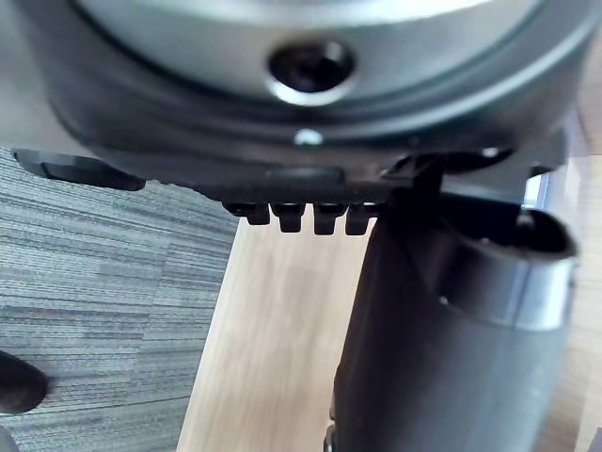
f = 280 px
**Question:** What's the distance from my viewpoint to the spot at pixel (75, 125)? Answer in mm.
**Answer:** 50mm

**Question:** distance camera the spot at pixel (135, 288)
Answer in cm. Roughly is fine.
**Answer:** 50cm

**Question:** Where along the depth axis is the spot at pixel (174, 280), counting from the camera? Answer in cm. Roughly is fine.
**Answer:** 54cm

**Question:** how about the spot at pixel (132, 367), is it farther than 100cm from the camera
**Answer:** nope

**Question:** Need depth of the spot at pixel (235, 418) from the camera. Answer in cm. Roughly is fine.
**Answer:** 58cm

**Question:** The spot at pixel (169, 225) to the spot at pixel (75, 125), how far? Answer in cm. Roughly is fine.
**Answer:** 52cm

